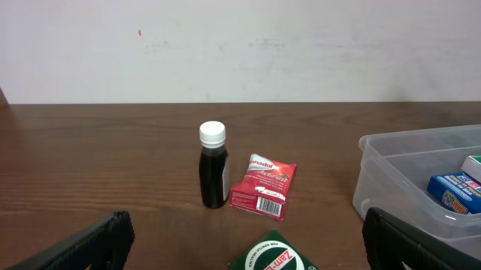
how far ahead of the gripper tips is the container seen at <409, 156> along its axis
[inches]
Close to 8.0 inches.
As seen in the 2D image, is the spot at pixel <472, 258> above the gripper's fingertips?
No.
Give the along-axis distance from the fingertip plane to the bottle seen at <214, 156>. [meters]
Approximately 0.173 meters.
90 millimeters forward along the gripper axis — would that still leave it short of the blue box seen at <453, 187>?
Yes.
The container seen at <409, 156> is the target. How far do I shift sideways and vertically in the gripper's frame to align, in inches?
Shift 8.7 inches to the right and 3.6 inches down.
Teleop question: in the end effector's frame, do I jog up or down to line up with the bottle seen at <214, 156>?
To aim directly at the bottle seen at <214, 156>, the end effector must shift, in its own frame, down.
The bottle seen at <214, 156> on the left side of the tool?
Yes.
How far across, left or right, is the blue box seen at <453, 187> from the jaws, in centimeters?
Just about 27.0 centimeters to the right.
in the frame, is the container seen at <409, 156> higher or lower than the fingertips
In the frame, the container seen at <409, 156> appears higher than the fingertips.
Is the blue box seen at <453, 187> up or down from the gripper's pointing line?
For pointing at the blue box seen at <453, 187>, the required vertical shift in the gripper's frame is down.
